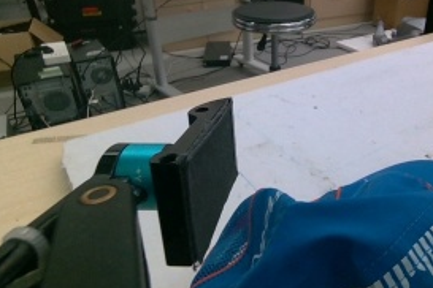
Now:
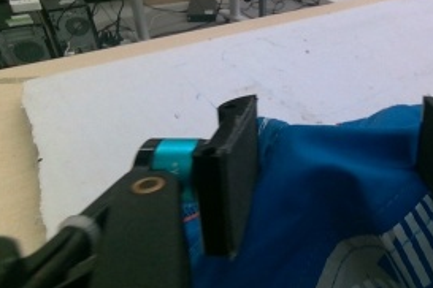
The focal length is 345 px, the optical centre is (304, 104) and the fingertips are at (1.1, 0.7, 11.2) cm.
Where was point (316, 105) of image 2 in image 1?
[323, 161]
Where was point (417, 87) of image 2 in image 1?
[418, 141]
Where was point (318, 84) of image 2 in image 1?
[325, 140]
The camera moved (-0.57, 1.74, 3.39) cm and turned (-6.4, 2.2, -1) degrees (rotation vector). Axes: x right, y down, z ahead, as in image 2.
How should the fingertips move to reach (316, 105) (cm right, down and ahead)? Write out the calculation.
Match in image 1: (323, 161)
Lens distortion: small, but the point shifts too little to triangulate reliably
Estimated depth ≈ 31.0 cm
Right of the camera = (x − centre x) × depth / focal length = (316 − 304) × 31.0 / 345 = 1.1 cm
Down from the camera = (y − centre y) × depth / focal length = (105 − 104) × 31.0 / 345 = 0.1 cm
Offset = (right, down, depth) − fingertips = (1.1, 0.1, 31.0) − (1.1, 0.7, 11.2) = (0.0, -0.6, 19.8) cm
Between the fingers? no
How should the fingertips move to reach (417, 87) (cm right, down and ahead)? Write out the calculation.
Match in image 1: (418, 141)
Lens distortion: small
Corrected for the turn = (418, 141) rotated by (6.4, -2.2, 1) degrees = (403, 104)
Shift in y = 104 − 87 = 17 px
Pixels from centre = 104 − 104 = 0 px
Depth = (focal length × move down − pixels from centre × move ahead) / shift = (345 × 1.74 − 0 × 3.39) / 17 = (600.3 − 0) / 17 = 600.3 / 17 = 35.3 cm
Right of the camera = (x − centre x) × depth / focal length = (417 − 304) × 35.3 / 345 = 11.6 cm
Down from the camera = (y − centre y) × depth / focal length = (87 − 104) × 35.3 / 345 = -1.7 cm
Offset = (right, down, depth) − fingertips = (11.6, -1.7, 35.3) − (1.1, 0.7, 11.2) = (10.5, -2.4, 24.1) cm
Between the fingers? no
